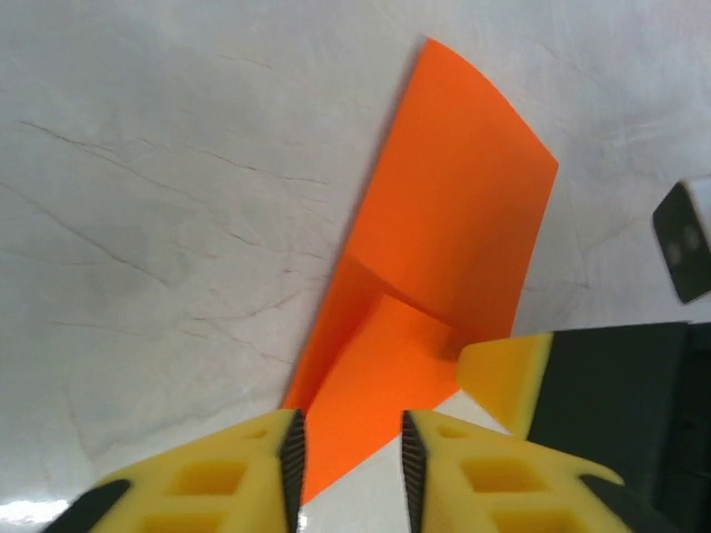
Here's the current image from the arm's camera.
What would the orange sheet at column 430, row 272 measure tip to tip in cm? 16.9 cm
